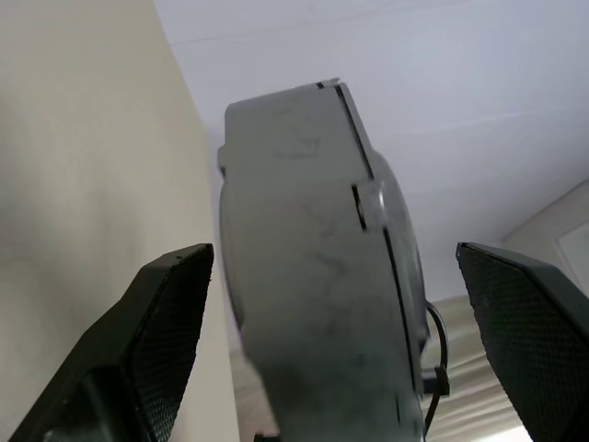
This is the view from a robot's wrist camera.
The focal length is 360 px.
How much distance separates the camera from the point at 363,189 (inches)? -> Approximately 3.1 in.
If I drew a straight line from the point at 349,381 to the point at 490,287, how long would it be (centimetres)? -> 4.0 cm or so.
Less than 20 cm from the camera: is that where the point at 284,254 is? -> Yep.
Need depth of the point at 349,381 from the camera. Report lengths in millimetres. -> 86 mm from the camera.
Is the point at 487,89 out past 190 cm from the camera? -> Nope.
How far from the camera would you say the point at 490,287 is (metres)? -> It's about 0.085 m away.
